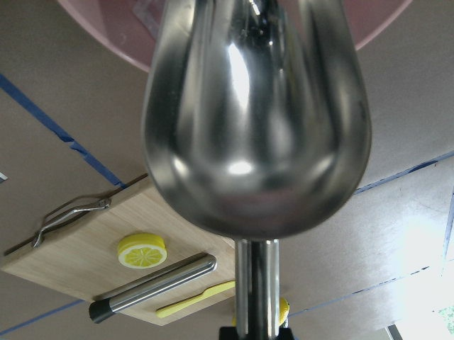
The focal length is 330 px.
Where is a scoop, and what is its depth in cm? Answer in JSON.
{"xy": [256, 123], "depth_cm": 8.9}
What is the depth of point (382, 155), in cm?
41.2
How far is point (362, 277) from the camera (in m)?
0.695
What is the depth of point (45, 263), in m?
0.410
